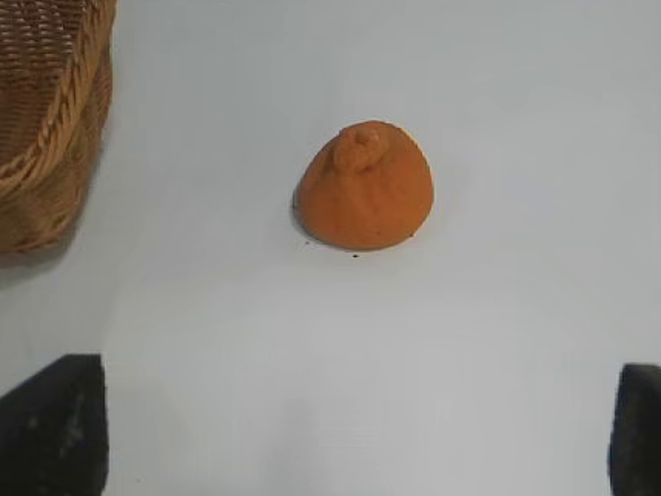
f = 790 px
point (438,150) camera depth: 53.3 cm
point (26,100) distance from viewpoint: 58.8 cm
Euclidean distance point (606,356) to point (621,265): 6.6 cm
